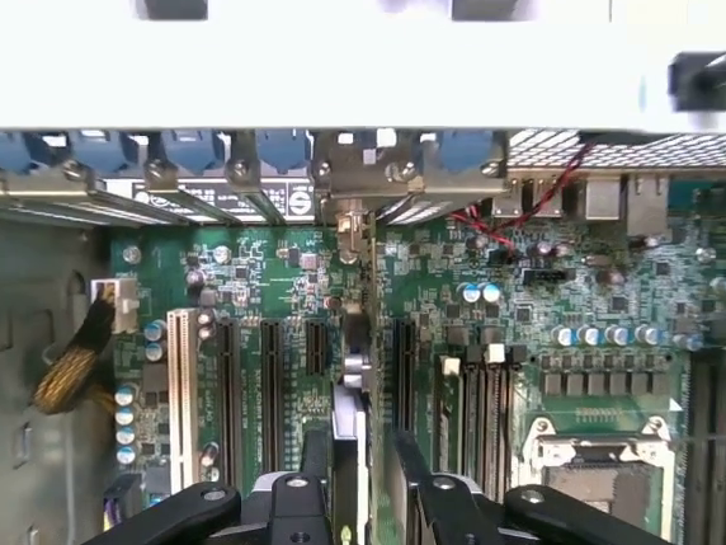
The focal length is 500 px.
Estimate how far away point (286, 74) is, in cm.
7.9
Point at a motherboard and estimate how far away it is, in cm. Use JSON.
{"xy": [534, 352], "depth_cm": 23.6}
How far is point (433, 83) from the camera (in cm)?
7.9
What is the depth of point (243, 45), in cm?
7.8
